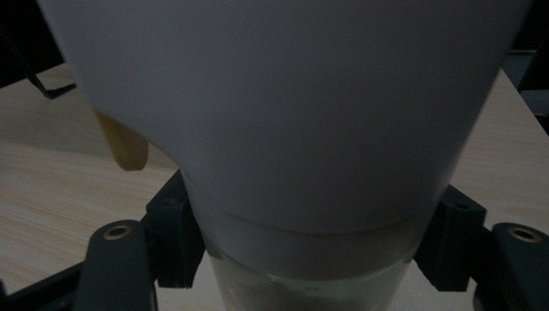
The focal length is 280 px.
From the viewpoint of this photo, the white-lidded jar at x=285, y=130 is 4.2cm away.
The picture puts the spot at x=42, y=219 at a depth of 21.0cm.
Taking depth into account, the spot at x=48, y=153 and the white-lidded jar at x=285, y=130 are 33.6cm apart.
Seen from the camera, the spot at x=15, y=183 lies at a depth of 25.0cm.
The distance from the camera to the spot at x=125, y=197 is 22.1cm.
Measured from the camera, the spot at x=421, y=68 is 3.8cm away.
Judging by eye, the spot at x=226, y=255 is 6.9cm from the camera.
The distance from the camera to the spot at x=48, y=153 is 28.5cm.
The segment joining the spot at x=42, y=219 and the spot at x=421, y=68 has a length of 26.7cm.
